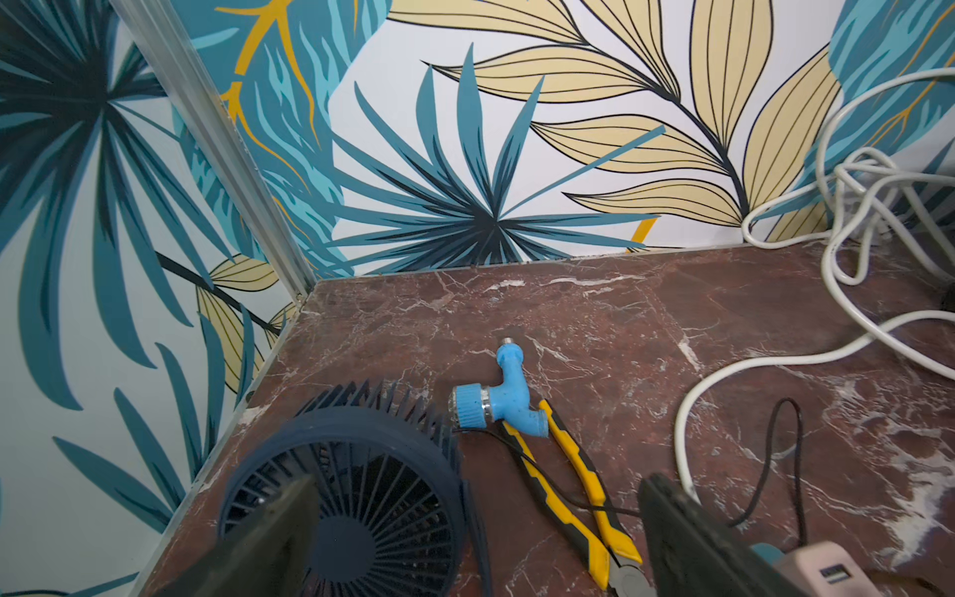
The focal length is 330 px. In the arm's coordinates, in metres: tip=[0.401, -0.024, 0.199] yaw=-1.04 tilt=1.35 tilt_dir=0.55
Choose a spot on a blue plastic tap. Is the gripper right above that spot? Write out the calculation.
Blue plastic tap: pixel (496, 403)
Where the gripper would land: below the picture
Offset right in the picture ≈ 0.005 m
Offset up in the picture ≈ 0.128 m
Picture right, in the arm's axes = (cos(yaw), sin(yaw)) = (cos(-1.04), sin(-1.04)) = (0.506, -0.862)
Picture up, in the arm's axes = (-sin(yaw), cos(yaw)) = (0.862, 0.506)
Move = offset right × picture right + offset up × picture up = 0.005 × (0.506, -0.862) + 0.128 × (0.862, 0.506) = (0.113, 0.060) m
Goal = tip + move = (0.401, -0.024) + (0.113, 0.060) = (0.514, 0.036) m
Distance to move = √(0.113² + 0.060²) = 0.128 m
Lined up (within 0.02 m)? 0.128 ≥ 0.02, so no
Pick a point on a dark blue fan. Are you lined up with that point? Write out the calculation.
Dark blue fan: pixel (361, 490)
Where the gripper would land: below the picture
Offset right in the picture ≈ -0.065 m
Offset up in the picture ≈ 0.031 m
Picture right, in the arm's axes = (cos(yaw), sin(yaw)) = (cos(-1.04), sin(-1.04)) = (0.506, -0.862)
Picture up, in the arm's axes = (-sin(yaw), cos(yaw)) = (0.862, 0.506)
Move = offset right × picture right + offset up × picture up = -0.065 × (0.506, -0.862) + 0.031 × (0.862, 0.506) = (-0.006, 0.072) m
Goal = tip + move = (0.401, -0.024) + (-0.006, 0.072) = (0.395, 0.048) m
Distance to move = √((-0.006)² + 0.072²) = 0.072 m
Lined up (within 0.02 m)? 0.072 ≥ 0.02, so no
